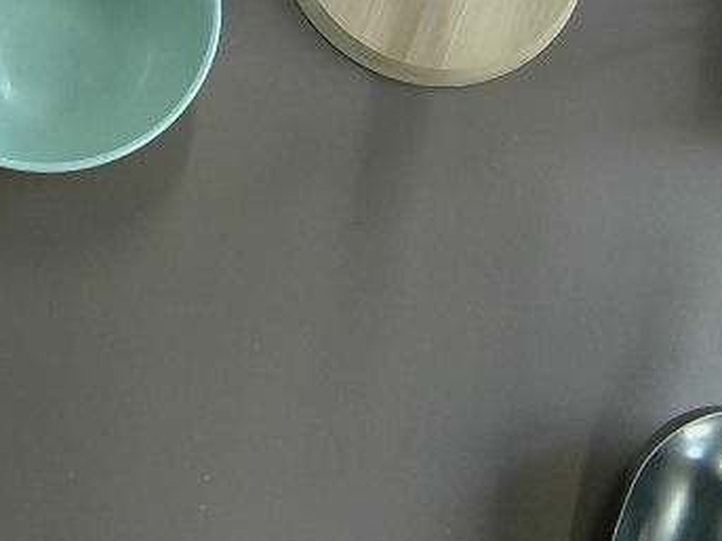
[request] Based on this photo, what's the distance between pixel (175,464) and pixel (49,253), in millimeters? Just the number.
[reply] 105
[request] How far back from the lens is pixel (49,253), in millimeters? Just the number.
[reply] 411
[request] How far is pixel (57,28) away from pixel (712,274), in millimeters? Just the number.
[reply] 320
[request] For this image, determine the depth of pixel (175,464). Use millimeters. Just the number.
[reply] 412
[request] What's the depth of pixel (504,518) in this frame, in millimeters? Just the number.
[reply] 436
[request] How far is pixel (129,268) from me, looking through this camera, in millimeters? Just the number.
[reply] 417
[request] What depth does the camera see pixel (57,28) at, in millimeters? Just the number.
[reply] 415
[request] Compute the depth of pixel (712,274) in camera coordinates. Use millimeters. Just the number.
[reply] 469
